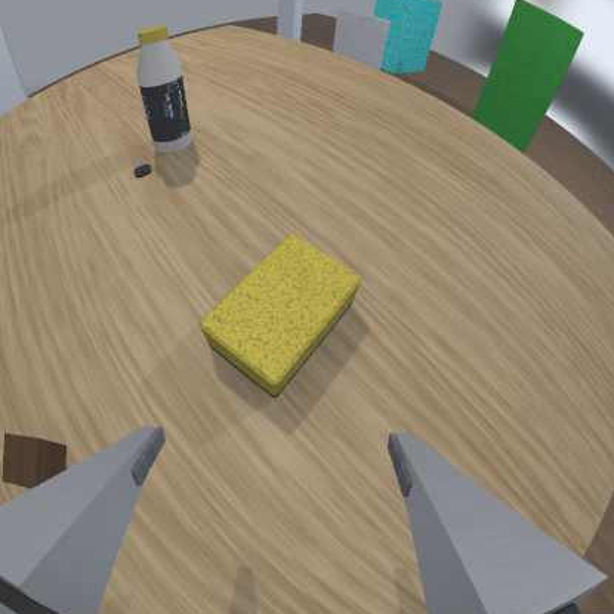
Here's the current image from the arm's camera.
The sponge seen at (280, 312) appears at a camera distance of 19.3 centimeters.
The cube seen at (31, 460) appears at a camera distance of 12.9 centimeters.
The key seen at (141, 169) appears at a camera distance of 30.0 centimeters.
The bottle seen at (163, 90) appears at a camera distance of 25.4 centimeters.
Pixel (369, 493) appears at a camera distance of 17.5 centimeters.
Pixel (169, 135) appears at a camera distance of 30.2 centimeters.
